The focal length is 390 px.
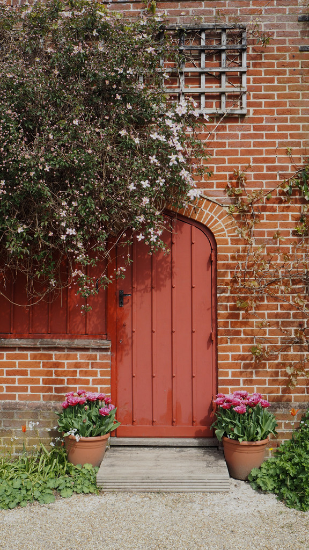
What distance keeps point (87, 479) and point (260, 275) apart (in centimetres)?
250

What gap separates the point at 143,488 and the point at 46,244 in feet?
7.69

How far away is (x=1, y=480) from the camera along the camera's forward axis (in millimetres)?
3424

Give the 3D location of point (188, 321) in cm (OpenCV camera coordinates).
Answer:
(35, 48, 403)

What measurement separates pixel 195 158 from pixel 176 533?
3.25m

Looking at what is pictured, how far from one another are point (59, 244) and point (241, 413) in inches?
93.6

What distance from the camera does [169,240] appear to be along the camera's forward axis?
406 cm

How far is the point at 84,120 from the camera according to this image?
3512 millimetres

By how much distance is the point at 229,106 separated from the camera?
3.99 metres

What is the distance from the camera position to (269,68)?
3.97 meters

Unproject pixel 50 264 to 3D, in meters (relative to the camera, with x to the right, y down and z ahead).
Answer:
(-1.07, -0.11, 4.00)

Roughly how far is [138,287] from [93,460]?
1685 millimetres

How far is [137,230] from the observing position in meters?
3.87

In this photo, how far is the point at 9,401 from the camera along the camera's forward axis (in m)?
3.99

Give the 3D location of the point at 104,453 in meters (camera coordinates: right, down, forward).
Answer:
(-0.48, 1.73, 3.80)

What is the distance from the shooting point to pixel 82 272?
157 inches

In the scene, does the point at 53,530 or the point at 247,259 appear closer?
the point at 53,530

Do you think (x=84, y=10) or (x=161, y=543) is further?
(x=84, y=10)

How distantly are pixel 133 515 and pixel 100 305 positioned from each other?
190cm

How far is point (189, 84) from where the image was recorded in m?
4.01

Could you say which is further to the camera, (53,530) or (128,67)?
(128,67)
